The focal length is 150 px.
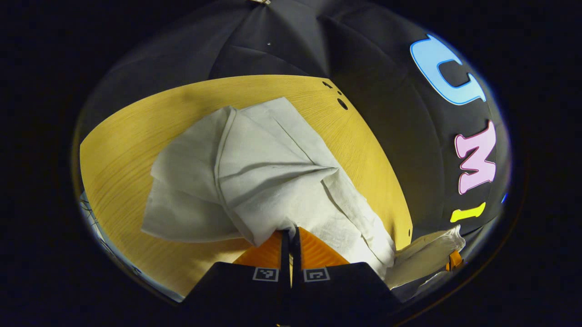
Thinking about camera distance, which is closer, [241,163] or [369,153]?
[241,163]

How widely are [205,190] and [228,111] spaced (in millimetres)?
96

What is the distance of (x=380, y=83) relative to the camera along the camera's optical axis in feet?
1.08

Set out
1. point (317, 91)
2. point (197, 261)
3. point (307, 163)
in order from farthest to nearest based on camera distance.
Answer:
point (317, 91), point (307, 163), point (197, 261)

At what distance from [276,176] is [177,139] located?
0.11m

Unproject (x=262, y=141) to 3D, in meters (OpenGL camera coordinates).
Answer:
(-0.031, 0.030, -0.152)

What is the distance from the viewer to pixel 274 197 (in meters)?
0.12

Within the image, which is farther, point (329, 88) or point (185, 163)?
point (329, 88)

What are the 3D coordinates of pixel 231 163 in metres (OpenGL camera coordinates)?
(-0.053, 0.002, -0.123)

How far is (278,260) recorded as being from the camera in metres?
0.07

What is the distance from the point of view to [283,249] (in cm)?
8.5

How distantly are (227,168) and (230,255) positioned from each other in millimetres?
91

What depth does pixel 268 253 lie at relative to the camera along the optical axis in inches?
3.10

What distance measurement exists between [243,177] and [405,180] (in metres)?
0.67

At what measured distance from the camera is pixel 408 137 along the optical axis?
38.6cm

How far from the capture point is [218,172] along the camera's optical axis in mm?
113

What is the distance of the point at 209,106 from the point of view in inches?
5.70
